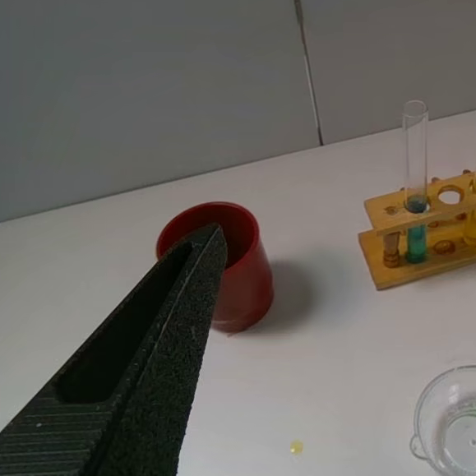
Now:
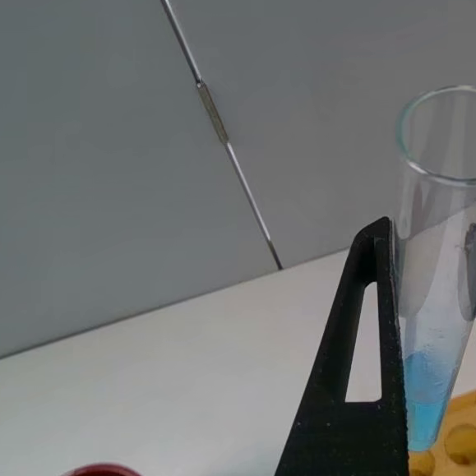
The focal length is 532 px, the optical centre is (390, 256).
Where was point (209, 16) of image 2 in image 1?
out of view
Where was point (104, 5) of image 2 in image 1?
out of view
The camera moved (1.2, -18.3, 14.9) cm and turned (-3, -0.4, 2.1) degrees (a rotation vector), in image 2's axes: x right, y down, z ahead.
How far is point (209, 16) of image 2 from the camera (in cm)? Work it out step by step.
Same point in image 1: out of view, so can't triangulate
Depth ≈ 26.5 cm
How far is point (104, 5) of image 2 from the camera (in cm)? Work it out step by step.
Same point in image 1: out of view, so can't triangulate
Depth ≈ 24.6 cm
